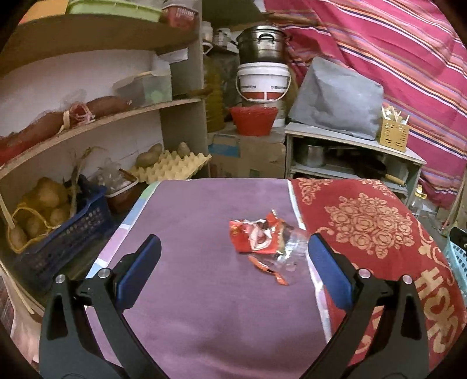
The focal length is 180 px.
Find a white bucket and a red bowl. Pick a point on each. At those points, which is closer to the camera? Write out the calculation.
White bucket: at (265, 82), depth ≈ 81.6 cm
Red bowl: at (255, 120), depth ≈ 74.0 cm
Comparison: 74.0 < 81.6
Answer: red bowl
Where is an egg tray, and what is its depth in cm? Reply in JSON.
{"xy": [171, 167], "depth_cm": 69.5}
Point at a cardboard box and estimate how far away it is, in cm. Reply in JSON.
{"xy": [239, 155], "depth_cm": 76.7}
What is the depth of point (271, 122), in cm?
77.6
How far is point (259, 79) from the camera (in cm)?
81.4
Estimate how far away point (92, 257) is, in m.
0.329
